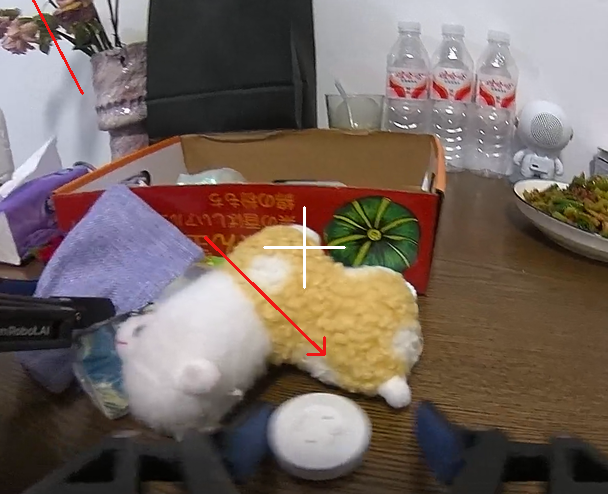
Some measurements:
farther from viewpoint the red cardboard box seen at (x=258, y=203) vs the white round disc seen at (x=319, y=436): the red cardboard box
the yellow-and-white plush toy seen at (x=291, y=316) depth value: 16.7 cm
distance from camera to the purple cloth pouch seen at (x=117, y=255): 24.3 cm
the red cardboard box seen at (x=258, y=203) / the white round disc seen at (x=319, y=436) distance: 16.7 cm
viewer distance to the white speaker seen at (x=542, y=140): 45.8 cm
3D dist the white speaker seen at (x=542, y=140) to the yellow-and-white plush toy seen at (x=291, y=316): 48.0 cm
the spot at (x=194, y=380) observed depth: 12.8 cm
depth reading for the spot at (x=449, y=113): 50.7 cm
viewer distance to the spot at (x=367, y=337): 15.9 cm
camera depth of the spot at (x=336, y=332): 16.2 cm
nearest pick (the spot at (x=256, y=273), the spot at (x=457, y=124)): the spot at (x=256, y=273)
